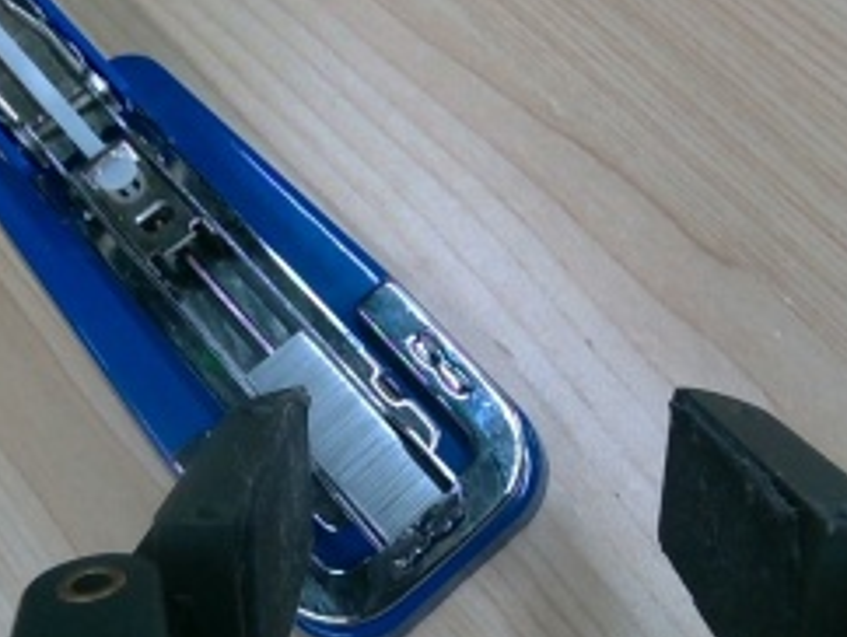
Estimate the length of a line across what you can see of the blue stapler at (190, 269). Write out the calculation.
Actual span ≈ 5.0 cm
Endpoints: (93, 348), (292, 189)
Span in pixels = √((292 - 93)² + (348 - 189)²) = 255 px
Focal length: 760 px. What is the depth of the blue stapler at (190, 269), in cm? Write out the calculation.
Distance from the camera = focal length × actual span / span in pixels = 760 × 5.0 / 255 = 14.9 cm
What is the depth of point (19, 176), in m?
0.157
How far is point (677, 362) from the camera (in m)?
0.153
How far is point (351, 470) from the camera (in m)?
0.133
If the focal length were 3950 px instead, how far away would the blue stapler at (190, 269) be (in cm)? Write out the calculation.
Distance from the camera = focal length × actual span / span in pixels = 3950 × 5.0 / 255 = 77.5 cm
